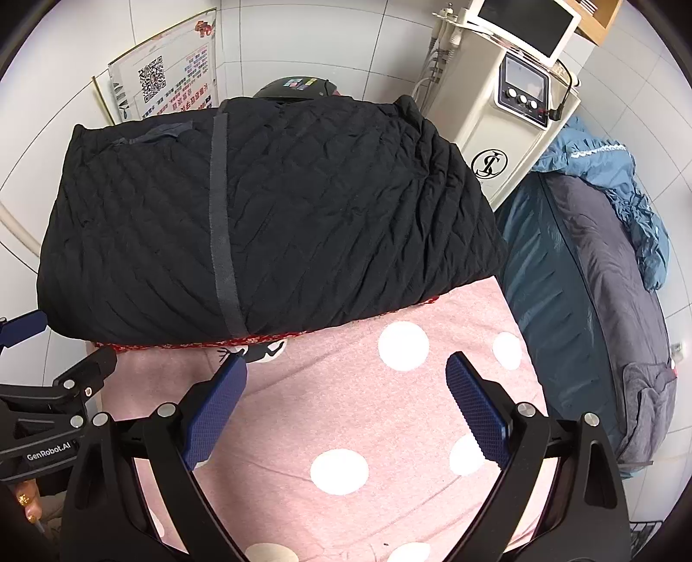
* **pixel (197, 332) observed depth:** 7.0 in
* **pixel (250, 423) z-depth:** 9.8 in
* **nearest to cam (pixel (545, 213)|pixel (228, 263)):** pixel (228, 263)
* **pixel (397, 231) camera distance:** 8.4 in
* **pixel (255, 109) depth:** 8.5 in
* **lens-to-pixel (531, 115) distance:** 18.8 in
